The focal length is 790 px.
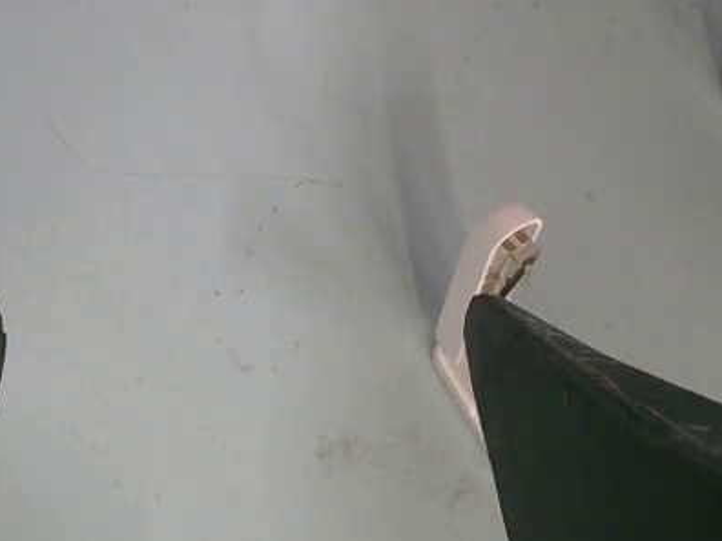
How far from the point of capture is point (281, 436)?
1.284ft

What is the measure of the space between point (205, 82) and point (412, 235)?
0.475 ft

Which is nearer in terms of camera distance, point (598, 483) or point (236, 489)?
point (598, 483)

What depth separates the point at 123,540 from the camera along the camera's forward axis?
0.35m

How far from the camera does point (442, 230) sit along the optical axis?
0.45 m

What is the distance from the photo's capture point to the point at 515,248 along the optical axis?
13.31 inches

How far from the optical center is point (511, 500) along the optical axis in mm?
130

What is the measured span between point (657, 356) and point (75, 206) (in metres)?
0.33

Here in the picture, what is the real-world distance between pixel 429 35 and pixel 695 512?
0.44m

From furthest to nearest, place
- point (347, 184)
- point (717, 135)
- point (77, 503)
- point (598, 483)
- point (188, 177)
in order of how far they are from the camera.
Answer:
point (717, 135) > point (347, 184) > point (188, 177) > point (77, 503) > point (598, 483)

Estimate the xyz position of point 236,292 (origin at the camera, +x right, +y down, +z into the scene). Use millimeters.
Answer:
(-66, 11, 403)

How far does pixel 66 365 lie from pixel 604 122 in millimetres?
351

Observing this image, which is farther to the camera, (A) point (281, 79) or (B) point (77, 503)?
(A) point (281, 79)

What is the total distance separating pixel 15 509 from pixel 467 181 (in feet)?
0.97

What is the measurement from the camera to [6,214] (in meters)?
0.38

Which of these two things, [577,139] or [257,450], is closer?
[257,450]

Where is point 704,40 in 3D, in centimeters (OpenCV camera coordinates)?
(22.7, -15.4, 55.0)

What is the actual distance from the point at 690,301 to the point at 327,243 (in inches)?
8.59

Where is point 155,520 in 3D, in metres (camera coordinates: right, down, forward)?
(-0.096, 0.116, 0.362)

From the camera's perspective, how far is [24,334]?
1.195 feet

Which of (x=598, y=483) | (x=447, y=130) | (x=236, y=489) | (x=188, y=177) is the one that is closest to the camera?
(x=598, y=483)

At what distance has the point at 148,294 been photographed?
0.39 meters

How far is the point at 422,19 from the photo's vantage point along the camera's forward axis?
486 mm
